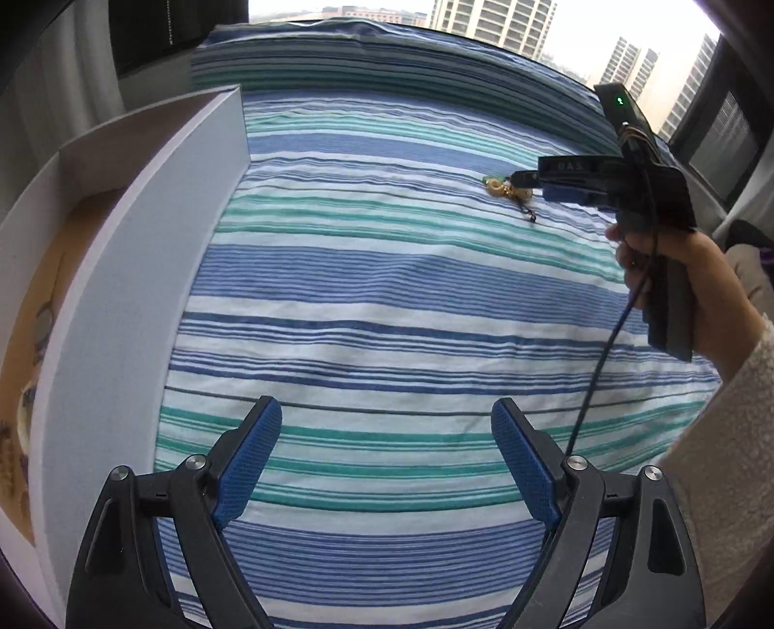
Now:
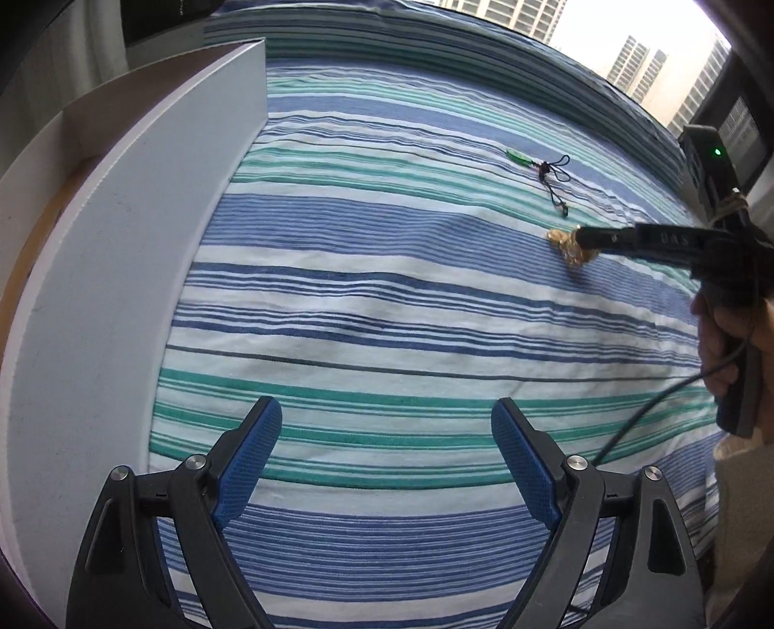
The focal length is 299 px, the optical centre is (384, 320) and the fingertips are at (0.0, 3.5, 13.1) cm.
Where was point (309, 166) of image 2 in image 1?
[286, 214]
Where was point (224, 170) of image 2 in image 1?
[209, 220]
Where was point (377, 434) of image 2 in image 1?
[341, 464]
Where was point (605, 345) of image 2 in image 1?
[574, 374]
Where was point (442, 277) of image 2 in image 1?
[405, 321]
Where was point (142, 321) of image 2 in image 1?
[145, 363]
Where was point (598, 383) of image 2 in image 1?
[563, 412]
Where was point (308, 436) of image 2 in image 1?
[282, 465]
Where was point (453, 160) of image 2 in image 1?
[425, 196]
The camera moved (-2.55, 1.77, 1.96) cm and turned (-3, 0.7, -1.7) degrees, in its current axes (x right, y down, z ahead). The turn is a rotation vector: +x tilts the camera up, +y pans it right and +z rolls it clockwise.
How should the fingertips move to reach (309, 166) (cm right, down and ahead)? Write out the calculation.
In image 1: (286, 214)
Lens distortion: too large to triangulate
Depth ≈ 22.0 cm
Right of the camera ≈ -6.2 cm
Down from the camera ≈ -12.8 cm
Offset = (right, down, depth) − fingertips = (-6.2, -12.8, 22.0) − (0.0, 3.5, 13.1) = (-6.2, -16.3, 8.9) cm
Between the fingers? no
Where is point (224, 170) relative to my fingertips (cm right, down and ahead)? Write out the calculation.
In image 1: (209, 220)
Lens distortion: too large to triangulate
Depth ≈ 19.0 cm
Right of the camera ≈ -12.6 cm
Down from the camera ≈ -11.9 cm
Offset = (right, down, depth) − fingertips = (-12.6, -11.9, 19.0) − (0.0, 3.5, 13.1) = (-12.6, -15.4, 5.9) cm
Between the fingers? no
